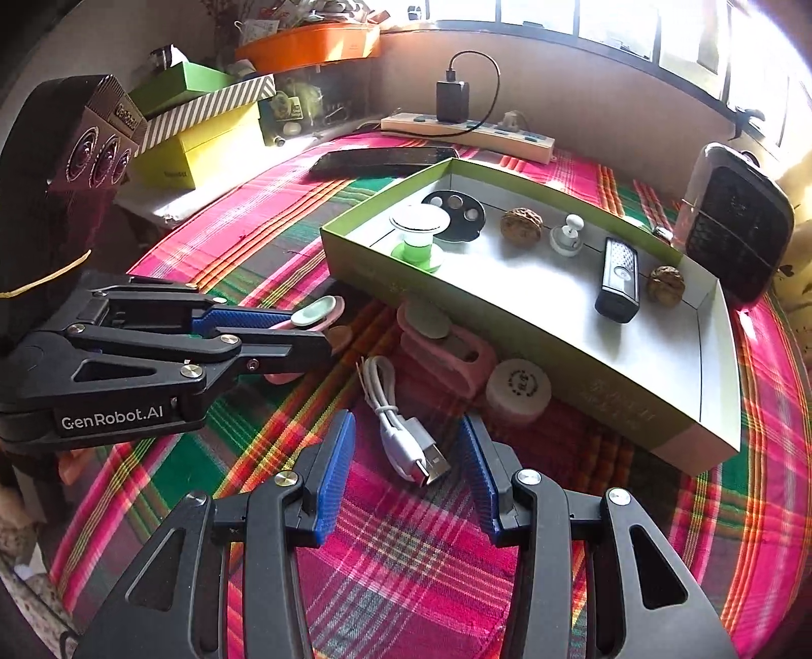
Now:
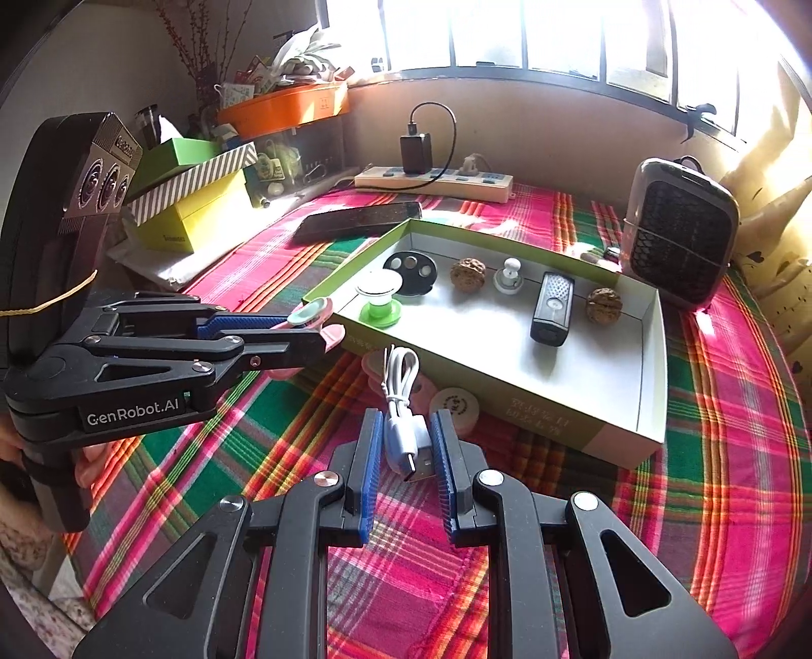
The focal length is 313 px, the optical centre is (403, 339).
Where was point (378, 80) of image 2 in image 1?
[414, 28]
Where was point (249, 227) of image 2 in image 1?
[260, 163]
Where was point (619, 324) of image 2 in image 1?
[679, 308]
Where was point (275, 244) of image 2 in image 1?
[287, 178]
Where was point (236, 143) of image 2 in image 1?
[253, 76]
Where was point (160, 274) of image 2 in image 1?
[156, 211]
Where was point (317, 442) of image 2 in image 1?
[328, 415]
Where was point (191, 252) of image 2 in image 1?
[192, 188]
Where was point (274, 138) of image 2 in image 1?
[295, 76]
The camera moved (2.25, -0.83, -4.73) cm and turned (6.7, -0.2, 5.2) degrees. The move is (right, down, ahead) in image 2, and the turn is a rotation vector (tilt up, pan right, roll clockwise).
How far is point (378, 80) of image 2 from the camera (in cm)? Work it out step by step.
In image 1: (414, 28)
Lens distortion: too large to triangulate
Depth ≈ 48.9 cm
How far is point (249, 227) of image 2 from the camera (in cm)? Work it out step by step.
In image 1: (260, 163)
Lens distortion: too large to triangulate
Depth ≈ 43.6 cm
